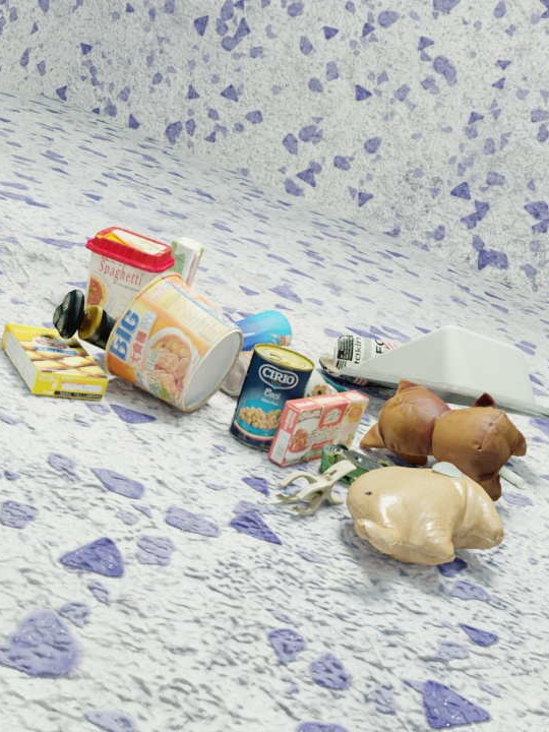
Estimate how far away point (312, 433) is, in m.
1.113
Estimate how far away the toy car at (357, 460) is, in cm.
109.5
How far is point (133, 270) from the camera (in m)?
1.290
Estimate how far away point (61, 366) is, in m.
1.085
